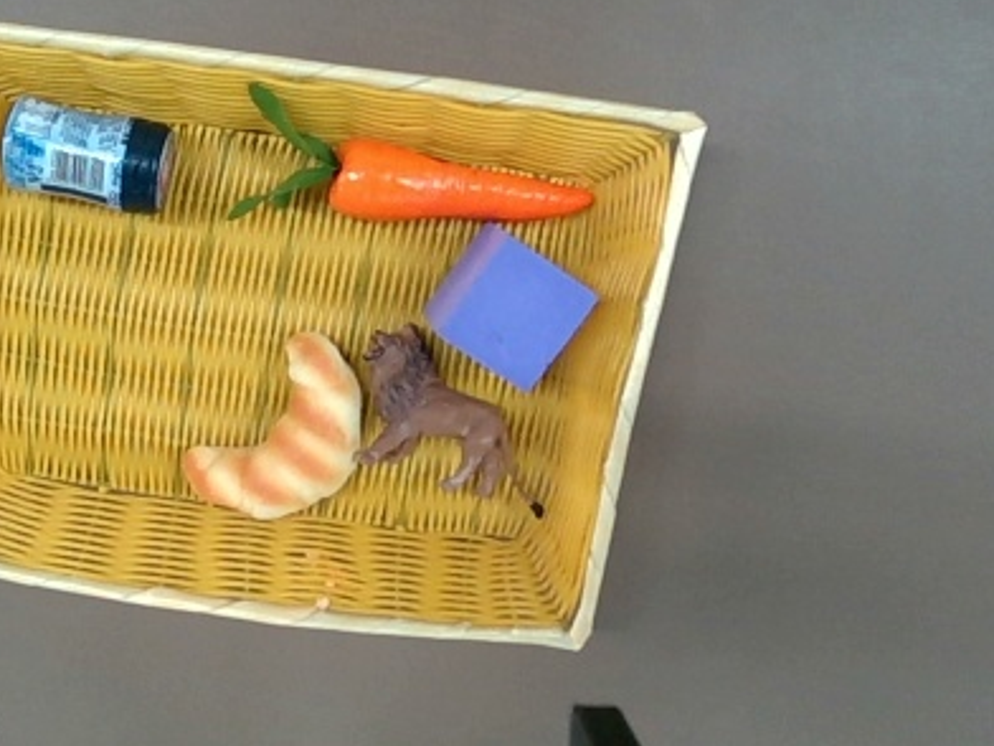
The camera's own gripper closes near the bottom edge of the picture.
Looking down the gripper's axis, the fingertips are behind the yellow basket located at (72, 369) by 404 mm.
The arm's lateral step to align the jaws with the yellow basket located at (72, 369) is 148 mm to the left.
Looking through the wrist camera, the vertical separation between the gripper's forward line and the yellow basket located at (72, 369) is 13 mm up.
